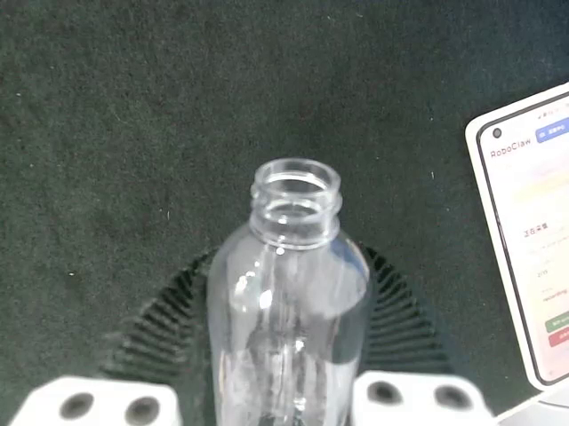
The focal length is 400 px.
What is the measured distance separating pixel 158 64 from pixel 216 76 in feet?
0.083

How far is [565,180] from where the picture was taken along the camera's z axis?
0.669 ft

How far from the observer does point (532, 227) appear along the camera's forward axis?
0.207 m

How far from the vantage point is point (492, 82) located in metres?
0.196

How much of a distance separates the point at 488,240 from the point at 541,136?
5.7cm

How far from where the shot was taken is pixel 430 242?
20.6 centimetres

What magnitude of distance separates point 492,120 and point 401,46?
0.189ft

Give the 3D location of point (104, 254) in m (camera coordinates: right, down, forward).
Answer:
(-0.081, 0.022, 0.188)

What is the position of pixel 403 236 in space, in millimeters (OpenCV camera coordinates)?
(62, 15, 204)

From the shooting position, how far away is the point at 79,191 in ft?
0.596

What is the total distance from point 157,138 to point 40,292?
89 millimetres

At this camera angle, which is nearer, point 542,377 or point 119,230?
point 119,230

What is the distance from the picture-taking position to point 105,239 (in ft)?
0.612

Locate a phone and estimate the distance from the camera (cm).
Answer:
(533, 240), 20.8 cm

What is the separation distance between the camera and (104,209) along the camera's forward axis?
184 millimetres

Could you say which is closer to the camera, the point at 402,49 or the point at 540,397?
the point at 402,49

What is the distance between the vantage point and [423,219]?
0.669ft
